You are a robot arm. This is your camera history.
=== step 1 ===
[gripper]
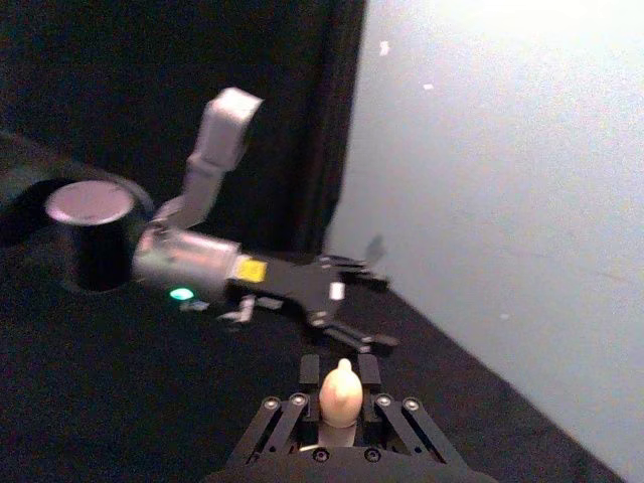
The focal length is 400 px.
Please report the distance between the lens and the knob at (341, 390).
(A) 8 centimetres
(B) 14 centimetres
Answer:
B
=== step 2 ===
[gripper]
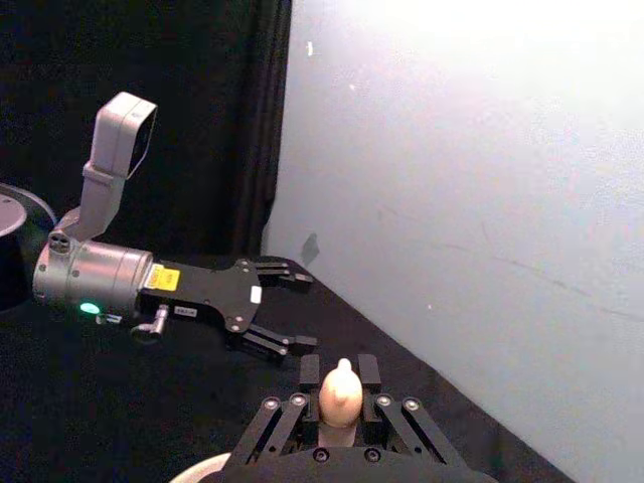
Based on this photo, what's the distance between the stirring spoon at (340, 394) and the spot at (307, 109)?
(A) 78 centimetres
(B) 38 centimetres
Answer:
A
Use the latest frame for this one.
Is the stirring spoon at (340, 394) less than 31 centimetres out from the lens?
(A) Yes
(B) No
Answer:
A
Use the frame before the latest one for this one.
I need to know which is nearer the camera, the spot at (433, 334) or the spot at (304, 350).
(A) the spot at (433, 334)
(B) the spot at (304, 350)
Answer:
B
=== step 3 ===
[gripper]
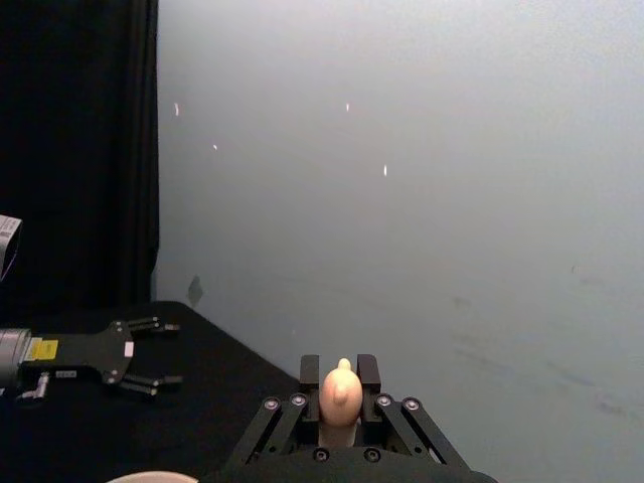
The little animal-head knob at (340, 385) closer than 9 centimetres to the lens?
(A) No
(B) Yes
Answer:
A
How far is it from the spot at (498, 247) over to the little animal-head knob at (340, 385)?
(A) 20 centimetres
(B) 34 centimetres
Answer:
B
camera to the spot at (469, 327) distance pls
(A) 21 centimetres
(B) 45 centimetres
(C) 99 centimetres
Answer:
B
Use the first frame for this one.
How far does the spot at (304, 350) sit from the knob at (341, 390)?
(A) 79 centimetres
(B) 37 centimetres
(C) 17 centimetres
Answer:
B
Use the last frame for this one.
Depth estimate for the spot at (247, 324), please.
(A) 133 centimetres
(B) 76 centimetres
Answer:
B
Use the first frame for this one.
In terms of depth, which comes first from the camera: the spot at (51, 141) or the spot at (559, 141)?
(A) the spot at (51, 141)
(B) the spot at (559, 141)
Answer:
B
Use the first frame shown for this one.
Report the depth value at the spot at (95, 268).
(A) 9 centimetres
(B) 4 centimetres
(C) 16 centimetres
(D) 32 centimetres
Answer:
D
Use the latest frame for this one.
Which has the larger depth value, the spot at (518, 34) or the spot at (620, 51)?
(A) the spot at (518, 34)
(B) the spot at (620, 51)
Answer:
A
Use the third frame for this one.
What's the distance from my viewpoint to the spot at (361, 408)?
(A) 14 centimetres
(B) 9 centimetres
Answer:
A
